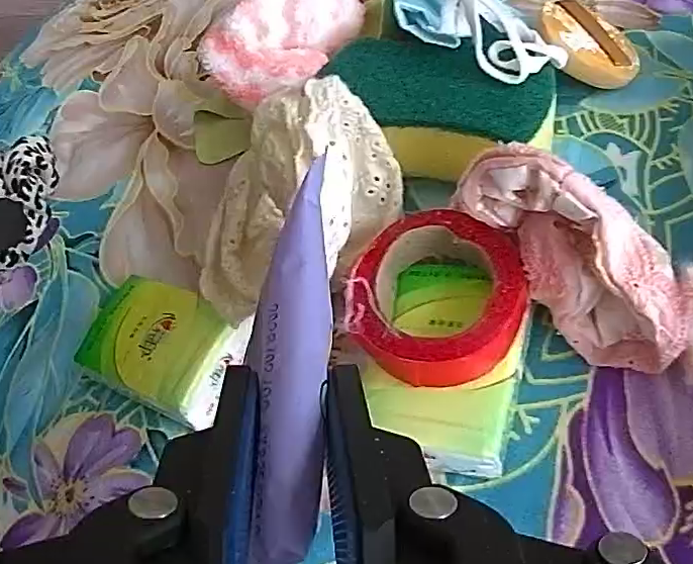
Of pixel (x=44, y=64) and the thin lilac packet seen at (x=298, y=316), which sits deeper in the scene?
Pixel (x=44, y=64)
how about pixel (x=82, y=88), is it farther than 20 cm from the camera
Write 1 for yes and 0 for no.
1
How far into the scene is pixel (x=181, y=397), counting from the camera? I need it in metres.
0.207 m
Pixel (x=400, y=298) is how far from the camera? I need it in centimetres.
20.0 cm
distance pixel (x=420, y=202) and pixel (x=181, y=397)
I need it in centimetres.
11.8 cm
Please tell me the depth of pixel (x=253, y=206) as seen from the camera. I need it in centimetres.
22.1 cm
